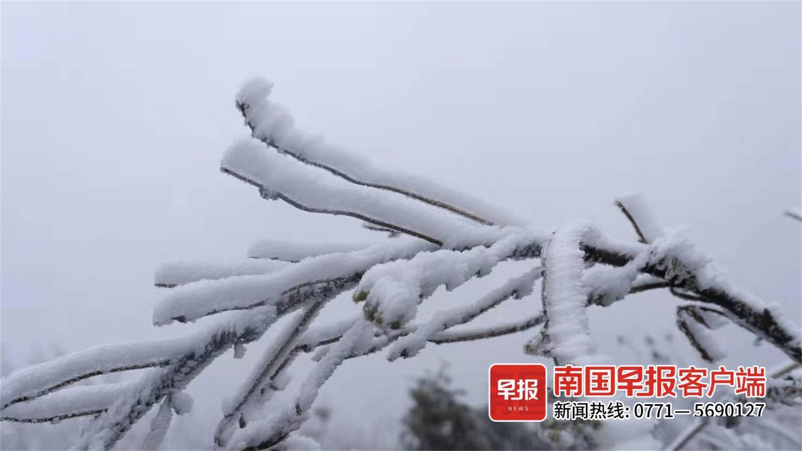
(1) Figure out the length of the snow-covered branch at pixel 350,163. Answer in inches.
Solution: I'd say 6.7 inches.
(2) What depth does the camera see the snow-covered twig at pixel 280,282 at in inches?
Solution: Approximately 12.3 inches.
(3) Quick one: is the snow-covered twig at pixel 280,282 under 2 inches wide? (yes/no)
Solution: yes
